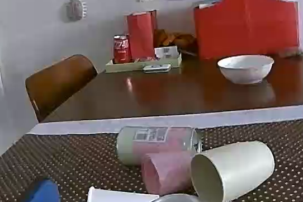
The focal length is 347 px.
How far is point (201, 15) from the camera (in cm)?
132.9
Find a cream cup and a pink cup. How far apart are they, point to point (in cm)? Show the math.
Cream cup: pixel (234, 170), depth ≈ 43.8 cm
Pink cup: pixel (167, 170), depth ≈ 47.4 cm
Difference across the image ≈ 9.0 cm
Depth difference = 47.4 - 43.8 = 3.6 cm
Distance = √(difference across the image² + depth difference²) = √(9.0² + 3.6²) = 9.7 cm
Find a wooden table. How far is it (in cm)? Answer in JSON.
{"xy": [195, 92], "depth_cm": 97.7}
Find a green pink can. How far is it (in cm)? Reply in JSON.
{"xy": [155, 141], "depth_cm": 55.0}
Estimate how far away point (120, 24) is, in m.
1.55
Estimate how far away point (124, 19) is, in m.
1.54
